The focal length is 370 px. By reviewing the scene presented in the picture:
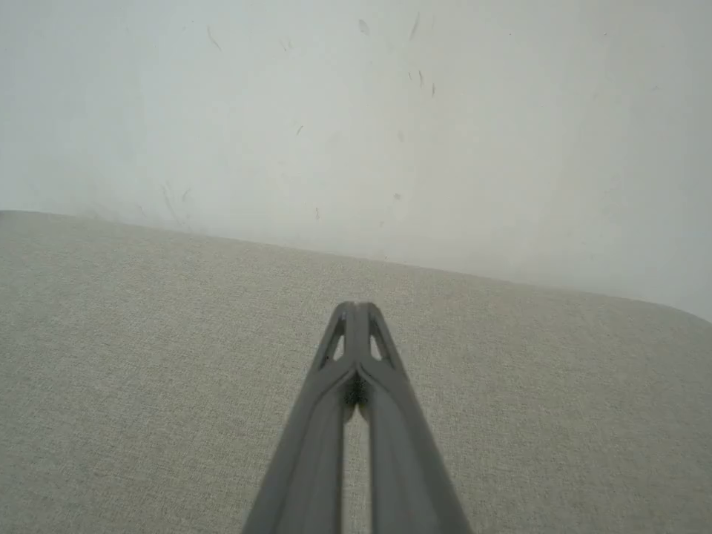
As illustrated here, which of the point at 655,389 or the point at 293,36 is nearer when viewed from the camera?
the point at 655,389

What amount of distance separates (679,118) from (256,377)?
564 millimetres

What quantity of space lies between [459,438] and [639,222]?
1.504ft

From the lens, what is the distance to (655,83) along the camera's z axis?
0.420m

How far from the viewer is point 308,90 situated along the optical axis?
49.2cm

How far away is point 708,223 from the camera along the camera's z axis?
0.493 meters

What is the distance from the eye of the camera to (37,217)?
1.647ft

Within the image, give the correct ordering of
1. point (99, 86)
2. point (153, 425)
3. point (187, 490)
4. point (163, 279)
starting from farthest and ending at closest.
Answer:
point (99, 86) → point (163, 279) → point (153, 425) → point (187, 490)

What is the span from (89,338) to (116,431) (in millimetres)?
100

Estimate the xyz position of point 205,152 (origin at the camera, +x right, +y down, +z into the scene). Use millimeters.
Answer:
(-233, -176, 564)

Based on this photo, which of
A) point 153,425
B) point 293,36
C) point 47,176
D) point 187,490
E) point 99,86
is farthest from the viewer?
point 47,176

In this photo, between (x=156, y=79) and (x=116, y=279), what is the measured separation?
0.319m

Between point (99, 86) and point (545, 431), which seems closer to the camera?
point (545, 431)

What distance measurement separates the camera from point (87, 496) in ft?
0.662

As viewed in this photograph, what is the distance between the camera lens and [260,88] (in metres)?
0.500

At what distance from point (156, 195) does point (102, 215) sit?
130 millimetres

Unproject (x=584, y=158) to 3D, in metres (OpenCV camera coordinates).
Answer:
(0.301, -0.143, 0.478)

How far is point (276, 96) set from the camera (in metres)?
0.503

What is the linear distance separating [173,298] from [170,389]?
111 mm

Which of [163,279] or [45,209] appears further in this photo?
[45,209]

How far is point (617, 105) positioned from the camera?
440 mm

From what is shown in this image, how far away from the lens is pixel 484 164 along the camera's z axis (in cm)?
50.5

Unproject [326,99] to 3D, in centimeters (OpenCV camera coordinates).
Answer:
(-4.0, -22.6, 49.5)
